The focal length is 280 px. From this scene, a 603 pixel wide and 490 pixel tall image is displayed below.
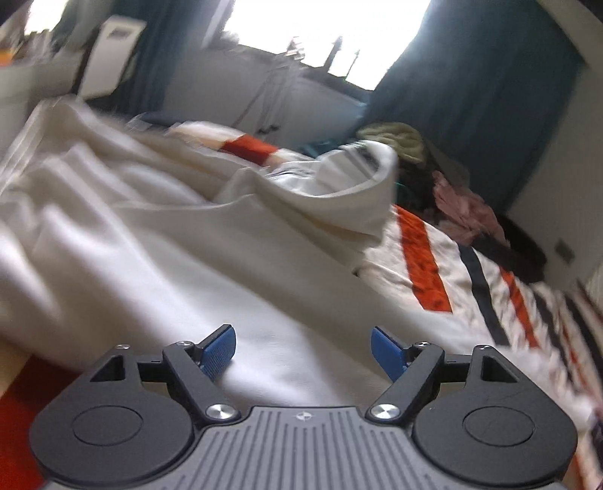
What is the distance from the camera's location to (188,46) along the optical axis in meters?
1.23

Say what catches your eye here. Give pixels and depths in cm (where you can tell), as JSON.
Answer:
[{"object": "cream white garment", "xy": [158, 241]}, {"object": "bright window", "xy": [320, 34]}, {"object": "striped bedspread", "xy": [426, 264], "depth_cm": 55.4}]

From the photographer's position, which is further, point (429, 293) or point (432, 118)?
point (432, 118)

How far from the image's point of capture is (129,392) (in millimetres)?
60

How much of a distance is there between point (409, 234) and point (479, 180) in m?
1.55

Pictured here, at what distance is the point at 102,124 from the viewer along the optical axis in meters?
0.26

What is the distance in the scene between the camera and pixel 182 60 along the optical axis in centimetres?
128.2

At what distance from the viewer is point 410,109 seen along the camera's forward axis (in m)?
1.41

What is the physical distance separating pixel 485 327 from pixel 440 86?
1.54 m

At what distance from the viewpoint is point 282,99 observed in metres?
1.43

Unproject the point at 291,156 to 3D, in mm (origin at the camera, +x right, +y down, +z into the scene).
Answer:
(-29, -234, 595)

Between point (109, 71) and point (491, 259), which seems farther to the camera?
point (491, 259)

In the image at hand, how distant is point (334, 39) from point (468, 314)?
1.76 m

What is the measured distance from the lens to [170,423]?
52 mm

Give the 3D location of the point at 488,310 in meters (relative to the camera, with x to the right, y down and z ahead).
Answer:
(0.424, 0.111, 0.543)

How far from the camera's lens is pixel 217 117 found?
59.25 inches

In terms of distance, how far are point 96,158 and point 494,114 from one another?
6.856ft

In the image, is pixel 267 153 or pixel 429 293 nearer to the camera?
pixel 429 293
